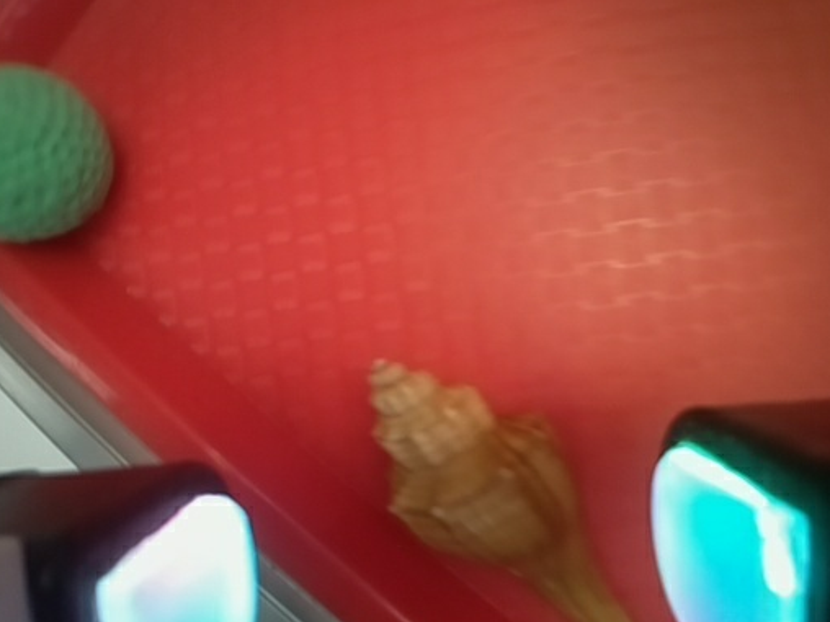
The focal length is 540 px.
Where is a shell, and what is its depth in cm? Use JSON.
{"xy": [484, 493], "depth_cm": 9.5}
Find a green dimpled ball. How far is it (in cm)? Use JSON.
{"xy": [22, 151], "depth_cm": 10.5}
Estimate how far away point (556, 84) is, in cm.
13.1
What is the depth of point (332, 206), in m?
0.133
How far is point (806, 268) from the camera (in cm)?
12.4
